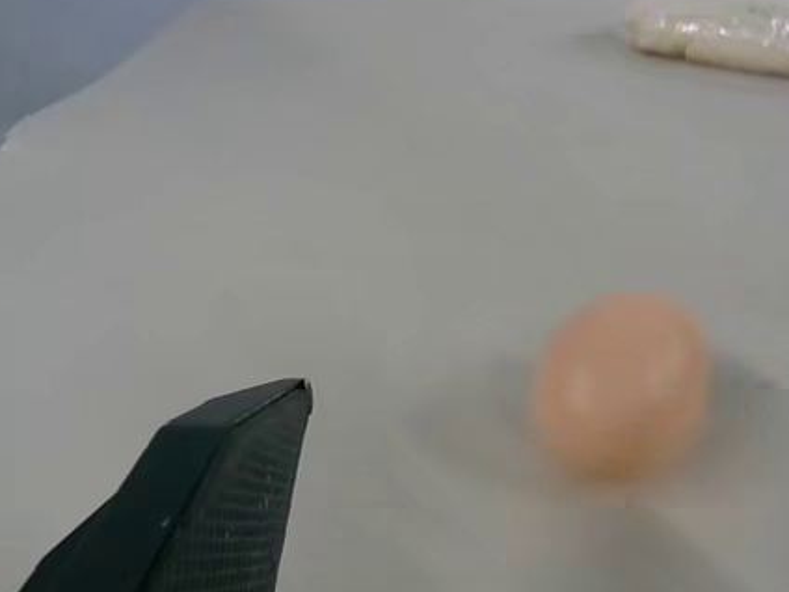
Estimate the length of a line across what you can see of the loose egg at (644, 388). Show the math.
True span ≈ 4.0 cm
Opposite edges: (533, 388), (709, 388)
Apparent span = 709 − 533 = 176 px
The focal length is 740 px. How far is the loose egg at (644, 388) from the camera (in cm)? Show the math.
Depth = focal length × true span / apparent span = 740 × 4.0 / 176 = 16.8 cm
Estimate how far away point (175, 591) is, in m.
0.06
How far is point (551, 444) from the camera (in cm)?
16.9
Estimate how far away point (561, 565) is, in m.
0.14
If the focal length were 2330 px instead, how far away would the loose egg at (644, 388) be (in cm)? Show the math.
Depth = focal length × true span / apparent span = 2330 × 4.0 / 176 = 53.0 cm
